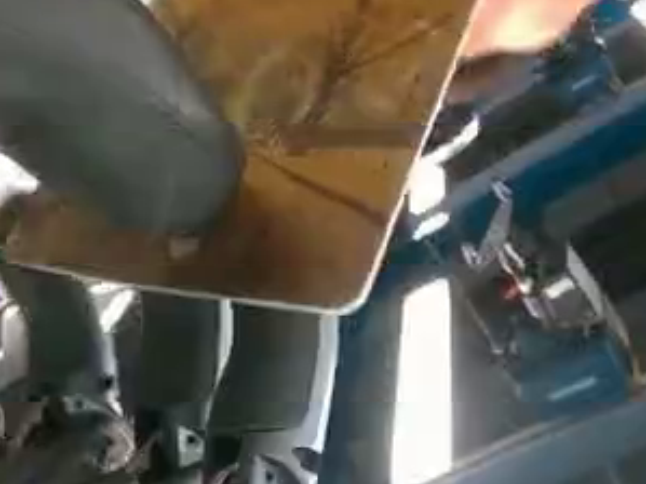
The estimated distance from the surface at (573, 370) to the surface at (489, 262) is 0.34 meters.
The 3D distance between the surface at (552, 325) and the surface at (573, 145) comes to 1.54 meters.
From the viewpoint of this photo, the surface at (552, 325) is 2.33 meters away.
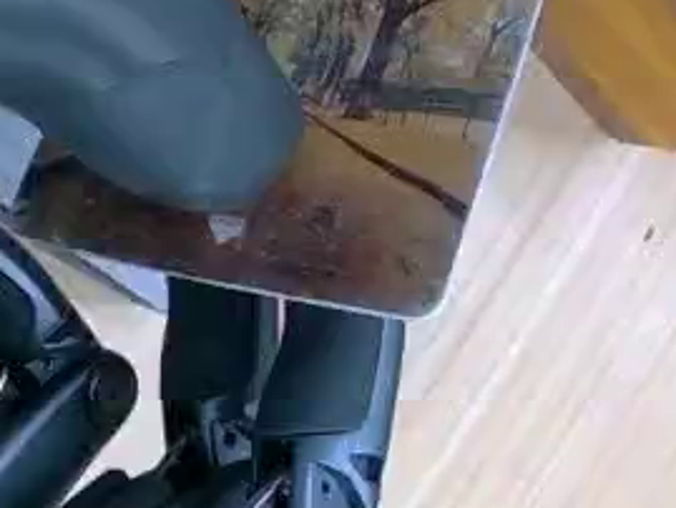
The estimated distance from the surface at (659, 285) to the surface at (473, 373) is 0.08 meters.
The 3D distance between the surface at (662, 129) and the surface at (481, 320) comes to 0.07 meters.
From the viewpoint of this photo, the surface at (659, 285) is 0.35 meters away.
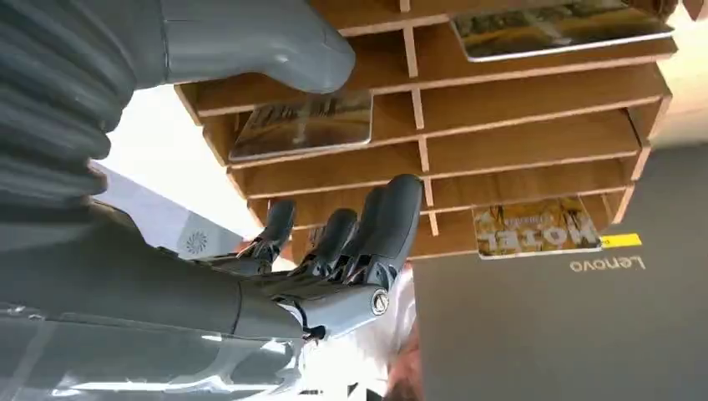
The estimated distance from the surface at (236, 223) to the surface at (597, 25) is 0.51 meters.
The 3D distance between the surface at (462, 296) and the surface at (482, 372) comes to 0.07 meters.
From the viewpoint of this photo, the surface at (462, 296) is 0.34 meters away.
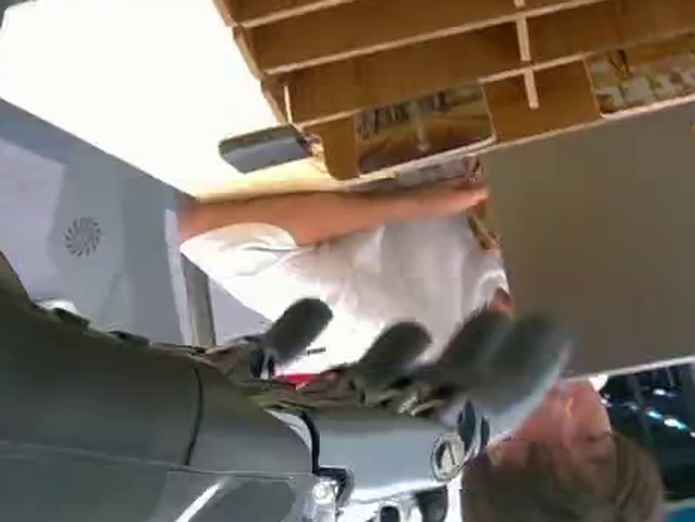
The estimated distance from the surface at (401, 33) to the surface at (691, 322) is 0.24 meters.
The 3D distance between the surface at (517, 109) and the surface at (671, 171) comes to 0.18 meters.
From the viewpoint of this photo, the surface at (671, 171) is 0.39 meters away.
